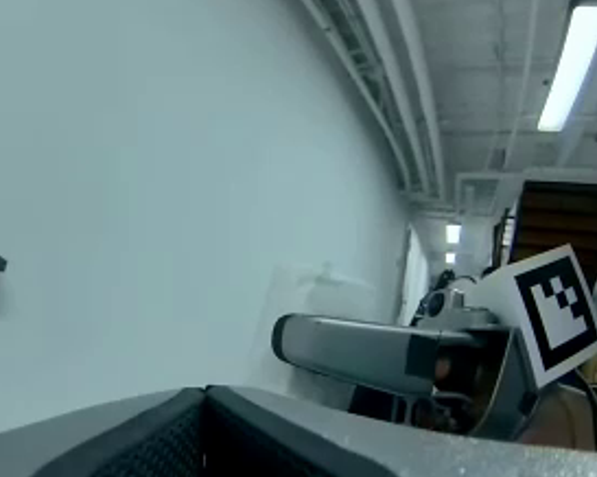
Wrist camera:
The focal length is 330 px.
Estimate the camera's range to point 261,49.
129 cm
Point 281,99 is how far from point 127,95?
84 cm
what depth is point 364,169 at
268 cm
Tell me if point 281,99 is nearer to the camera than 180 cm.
Yes
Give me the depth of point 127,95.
74 cm
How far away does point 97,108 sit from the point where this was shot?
66 cm
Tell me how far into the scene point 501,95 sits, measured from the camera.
257 cm
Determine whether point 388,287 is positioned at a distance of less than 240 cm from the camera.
No
